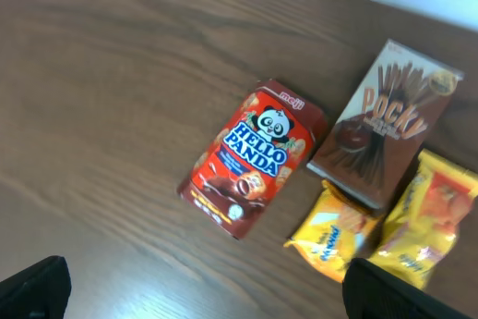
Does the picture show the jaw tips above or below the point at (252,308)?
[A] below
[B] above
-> [B]
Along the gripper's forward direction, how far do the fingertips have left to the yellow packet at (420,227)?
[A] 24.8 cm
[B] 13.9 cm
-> [B]
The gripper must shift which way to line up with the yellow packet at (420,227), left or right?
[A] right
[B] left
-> [A]
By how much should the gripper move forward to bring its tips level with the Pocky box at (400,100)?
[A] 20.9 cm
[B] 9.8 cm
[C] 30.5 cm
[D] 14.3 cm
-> [A]
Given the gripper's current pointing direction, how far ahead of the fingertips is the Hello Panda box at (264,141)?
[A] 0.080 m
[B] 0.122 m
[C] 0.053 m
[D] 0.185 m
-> [D]
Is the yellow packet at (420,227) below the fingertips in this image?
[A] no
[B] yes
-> [A]
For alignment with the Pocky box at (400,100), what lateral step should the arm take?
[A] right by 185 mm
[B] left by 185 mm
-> [A]
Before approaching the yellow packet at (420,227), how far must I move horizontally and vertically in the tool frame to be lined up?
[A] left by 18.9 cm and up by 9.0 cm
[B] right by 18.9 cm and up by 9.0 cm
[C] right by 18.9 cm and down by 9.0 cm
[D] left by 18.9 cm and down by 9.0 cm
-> [C]
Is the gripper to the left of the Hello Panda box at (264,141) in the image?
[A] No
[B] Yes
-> [B]
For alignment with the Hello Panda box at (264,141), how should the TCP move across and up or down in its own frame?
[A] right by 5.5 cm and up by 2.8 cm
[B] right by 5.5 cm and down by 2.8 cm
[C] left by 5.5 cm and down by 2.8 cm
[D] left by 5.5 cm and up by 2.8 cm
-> [B]
